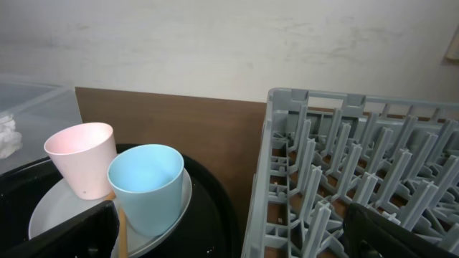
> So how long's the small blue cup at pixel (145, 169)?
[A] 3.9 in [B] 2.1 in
A
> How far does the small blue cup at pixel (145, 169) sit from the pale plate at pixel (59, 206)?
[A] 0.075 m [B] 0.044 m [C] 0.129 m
C
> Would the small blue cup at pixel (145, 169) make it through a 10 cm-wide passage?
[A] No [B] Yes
B
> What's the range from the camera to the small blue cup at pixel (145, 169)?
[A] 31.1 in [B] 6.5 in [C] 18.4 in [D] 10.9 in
D
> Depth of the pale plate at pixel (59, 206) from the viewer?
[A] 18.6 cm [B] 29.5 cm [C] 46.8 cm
B
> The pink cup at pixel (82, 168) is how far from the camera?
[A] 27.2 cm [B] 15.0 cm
A
